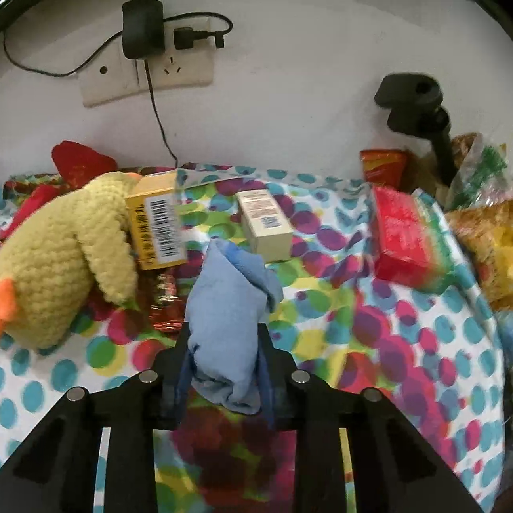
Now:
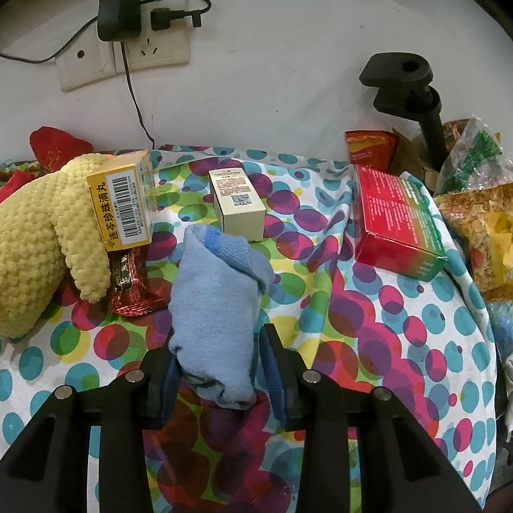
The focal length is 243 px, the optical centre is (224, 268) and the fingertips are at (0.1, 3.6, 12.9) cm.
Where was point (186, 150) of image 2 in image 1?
[210, 169]
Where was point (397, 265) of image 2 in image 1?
[412, 280]
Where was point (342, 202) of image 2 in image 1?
[360, 221]
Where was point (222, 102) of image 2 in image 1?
[244, 121]
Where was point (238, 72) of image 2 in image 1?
[259, 92]
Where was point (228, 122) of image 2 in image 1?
[249, 142]
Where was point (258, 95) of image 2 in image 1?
[278, 115]
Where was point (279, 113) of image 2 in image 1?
[298, 132]
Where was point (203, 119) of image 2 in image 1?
[225, 138]
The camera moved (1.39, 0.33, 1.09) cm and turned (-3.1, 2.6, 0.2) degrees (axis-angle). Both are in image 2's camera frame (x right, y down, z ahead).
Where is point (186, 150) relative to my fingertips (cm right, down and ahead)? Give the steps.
In image 1: (210, 169)
Lens distortion: too large to triangulate
Estimated depth ≈ 26.8 cm
Right of the camera ≈ -4.6 cm
Down from the camera ≈ -14.3 cm
Offset = (right, down, depth) - fingertips = (-4.6, -14.3, 26.8) - (0.1, 3.6, 12.9) = (-4.7, -17.9, 13.9) cm
Between the fingers? no
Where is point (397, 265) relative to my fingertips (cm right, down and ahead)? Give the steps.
In image 1: (412, 280)
Lens distortion: too large to triangulate
Estimated depth ≈ 14.7 cm
Right of the camera ≈ 12.9 cm
Down from the camera ≈ -0.2 cm
Offset = (right, down, depth) - fingertips = (12.9, -0.2, 14.7) - (0.1, 3.6, 12.9) = (12.8, -3.8, 1.8) cm
Between the fingers? no
